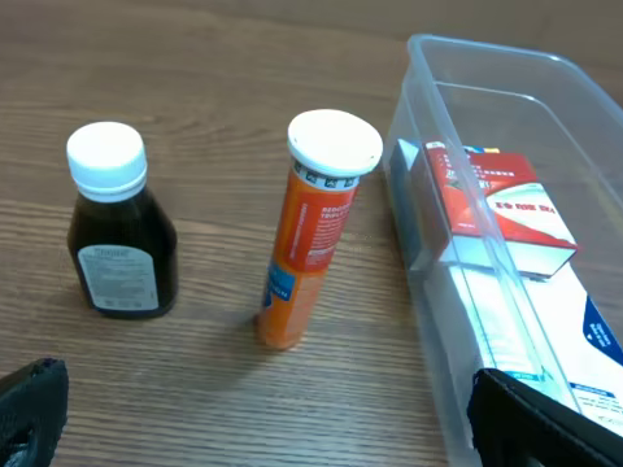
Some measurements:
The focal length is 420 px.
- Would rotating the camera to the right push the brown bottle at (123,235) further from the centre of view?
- yes
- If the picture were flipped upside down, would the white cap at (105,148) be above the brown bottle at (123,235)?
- no
